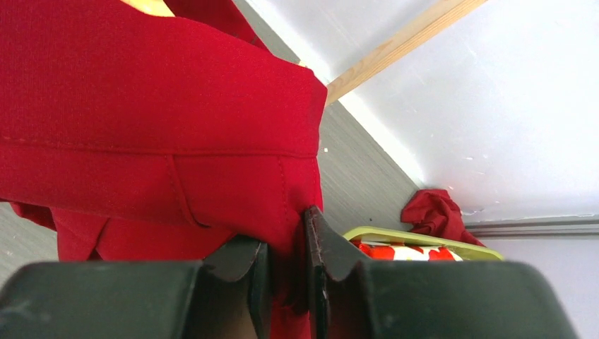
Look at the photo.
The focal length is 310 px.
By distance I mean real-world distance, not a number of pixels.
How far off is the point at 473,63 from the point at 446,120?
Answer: approx 4.7 inches
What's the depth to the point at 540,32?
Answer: It's about 15.0 inches away.
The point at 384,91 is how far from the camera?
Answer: 22.5 inches from the camera.
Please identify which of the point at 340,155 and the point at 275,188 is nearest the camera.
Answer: Looks like the point at 275,188.
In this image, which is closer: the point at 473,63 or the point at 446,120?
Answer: The point at 473,63 is closer.
